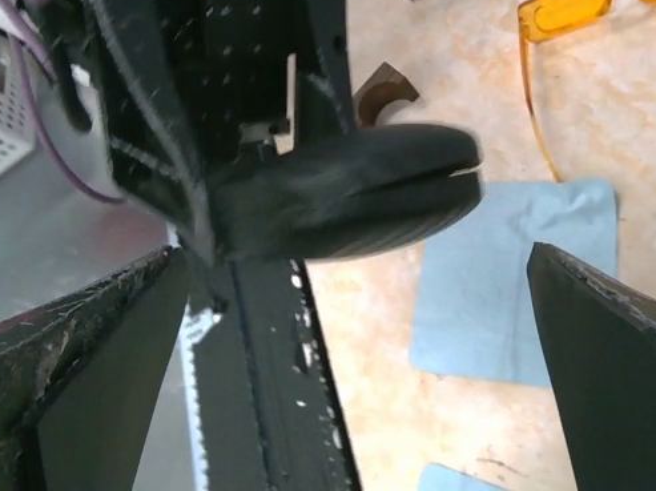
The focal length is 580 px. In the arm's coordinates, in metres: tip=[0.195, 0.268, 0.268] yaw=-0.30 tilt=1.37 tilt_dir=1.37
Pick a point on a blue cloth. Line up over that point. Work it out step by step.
Blue cloth: at (477, 341)
Where the gripper would land: (357, 255)
Offset right in the picture ≈ -0.041 m, after correcting for the viewing angle (in raw pixels, the point is right of the landing spot)
Offset up in the picture ≈ 0.029 m, after correcting for the viewing angle (in raw pixels, the point is below the landing spot)
Picture right, in the arm's axes = (cos(yaw), sin(yaw)) = (cos(-0.30), sin(-0.30)) = (0.955, -0.296)
Picture up, in the arm's axes = (-sin(yaw), cos(yaw)) = (0.296, 0.955)
Move = offset right * picture right + offset up * picture up = -0.041 * (0.955, -0.296) + 0.029 * (0.296, 0.955) = (-0.031, 0.040) m
Target = tip + move = (0.195, 0.268) + (-0.031, 0.040) = (0.164, 0.308) m
Distance to move = sqrt((-0.031)^2 + 0.040^2) = 0.051 m
Already lined up (within 0.02 m)? 0.051 >= 0.02, so no
